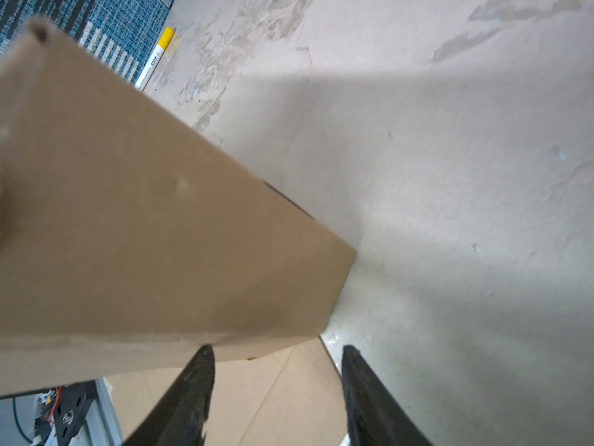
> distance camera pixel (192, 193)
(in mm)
In this image, the depth of pixel (192, 193) is roughly 69 mm.
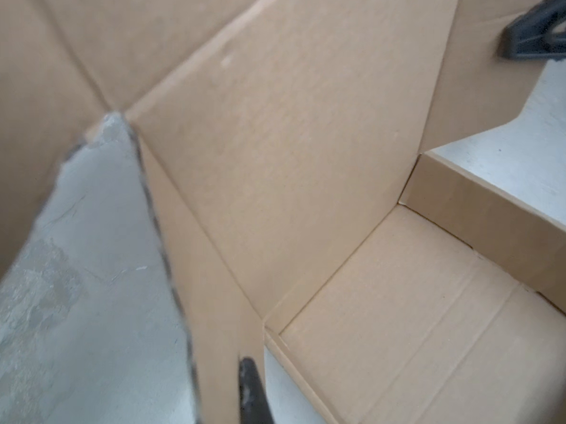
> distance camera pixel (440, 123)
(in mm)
In this image, the depth of pixel (440, 123) is roughly 195 mm.
